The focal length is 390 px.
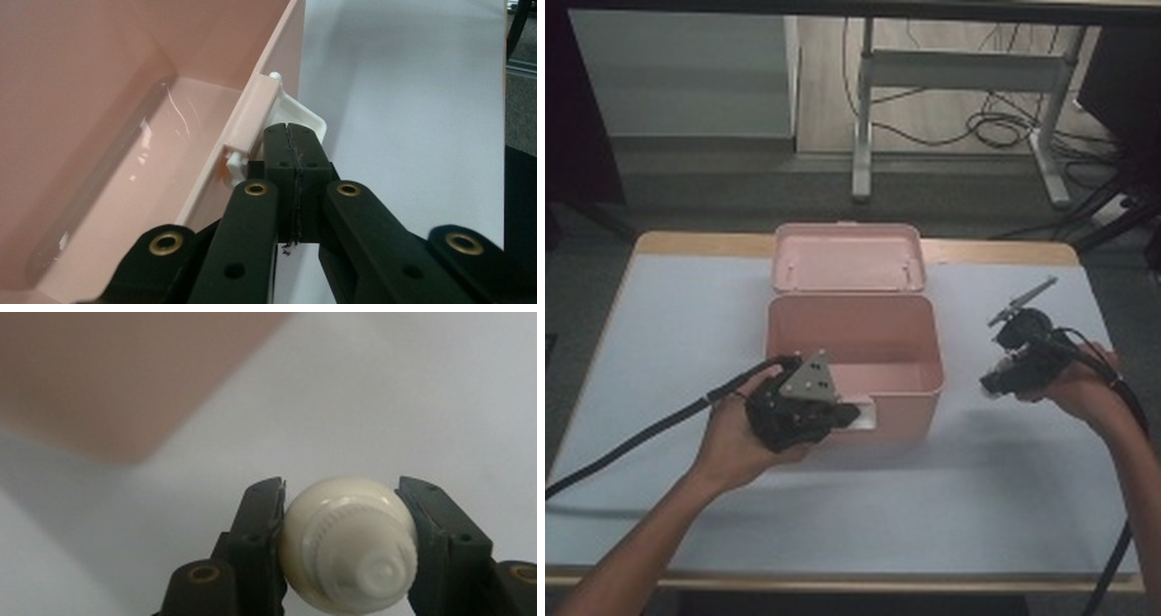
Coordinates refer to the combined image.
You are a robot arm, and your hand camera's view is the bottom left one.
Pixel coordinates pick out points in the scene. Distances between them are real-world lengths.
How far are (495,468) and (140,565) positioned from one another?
0.172 meters

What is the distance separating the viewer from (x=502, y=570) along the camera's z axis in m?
0.067

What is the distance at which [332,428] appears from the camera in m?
0.184

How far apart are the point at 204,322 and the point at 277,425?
0.059 metres

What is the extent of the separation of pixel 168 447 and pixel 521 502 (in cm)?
17.0

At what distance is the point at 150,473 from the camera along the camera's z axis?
0.609 feet

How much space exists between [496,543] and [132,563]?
0.553 ft

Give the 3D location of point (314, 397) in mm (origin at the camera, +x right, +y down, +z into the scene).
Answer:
(23, -32, 188)

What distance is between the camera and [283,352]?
192mm

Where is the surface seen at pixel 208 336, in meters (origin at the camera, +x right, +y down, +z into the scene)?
(-0.022, -0.048, 0.153)

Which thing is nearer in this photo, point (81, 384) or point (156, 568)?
point (81, 384)

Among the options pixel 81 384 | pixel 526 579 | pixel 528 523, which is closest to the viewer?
pixel 526 579

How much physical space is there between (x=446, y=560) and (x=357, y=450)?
11.4 centimetres

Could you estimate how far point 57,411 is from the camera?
0.122m

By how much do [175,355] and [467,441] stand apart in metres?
0.137

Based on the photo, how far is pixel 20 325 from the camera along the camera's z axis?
9.3 centimetres

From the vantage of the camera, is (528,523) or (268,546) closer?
(268,546)

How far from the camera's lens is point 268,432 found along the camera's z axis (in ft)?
0.610

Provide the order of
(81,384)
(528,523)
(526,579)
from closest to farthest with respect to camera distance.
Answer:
(526,579), (81,384), (528,523)

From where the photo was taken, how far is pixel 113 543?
0.181 meters

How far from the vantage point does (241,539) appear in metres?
0.076

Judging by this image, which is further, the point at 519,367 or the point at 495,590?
the point at 519,367

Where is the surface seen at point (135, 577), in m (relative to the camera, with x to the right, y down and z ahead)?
(-0.060, 0.051, 0.178)
